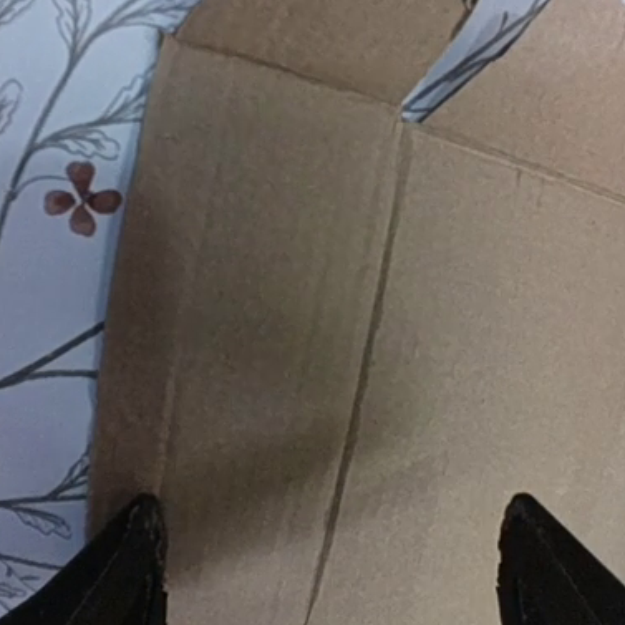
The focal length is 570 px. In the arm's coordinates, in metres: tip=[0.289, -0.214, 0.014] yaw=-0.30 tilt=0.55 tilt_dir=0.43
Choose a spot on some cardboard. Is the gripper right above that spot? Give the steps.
Cardboard: pixel (387, 327)
Spot straight below the gripper: (303, 492)
Error right in the image ≈ 0.018 m
Error up in the image ≈ 0.033 m
Image right, in the arm's axes = (cos(yaw), sin(yaw)) = (cos(-0.30), sin(-0.30)) = (0.955, -0.296)
Image up, in the arm's axes = (-sin(yaw), cos(yaw)) = (0.296, 0.955)
Move = error right · image right + error up · image up = 0.018 · (0.955, -0.296) + 0.033 · (0.296, 0.955) = (0.027, 0.026) m
New position = tip + move = (0.289, -0.214) + (0.027, 0.026) = (0.316, -0.188) m
Distance to move = √(0.027² + 0.026²) = 0.037 m
Lined up (within 0.02 m)? 0.037 ≥ 0.02, so no
